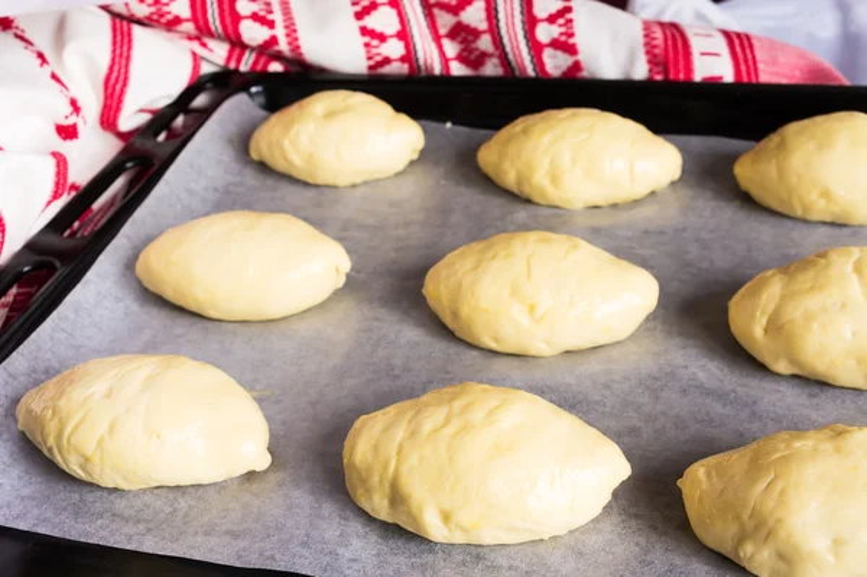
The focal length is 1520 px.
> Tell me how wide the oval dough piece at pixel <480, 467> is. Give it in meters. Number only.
0.058
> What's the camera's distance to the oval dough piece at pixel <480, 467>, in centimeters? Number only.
55.9
